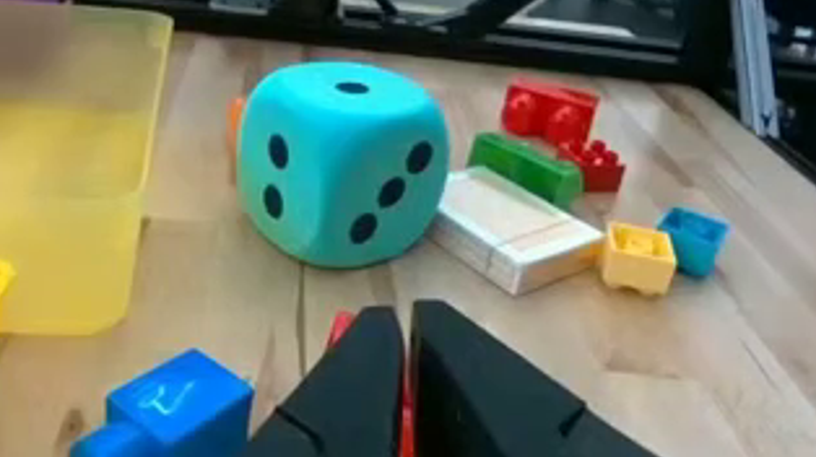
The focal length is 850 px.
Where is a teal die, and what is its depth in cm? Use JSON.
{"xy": [346, 128], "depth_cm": 37.3}
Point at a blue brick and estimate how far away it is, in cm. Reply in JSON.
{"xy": [697, 232], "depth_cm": 45.4}
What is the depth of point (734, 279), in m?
0.454
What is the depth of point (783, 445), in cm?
33.8
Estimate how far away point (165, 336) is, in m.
0.352
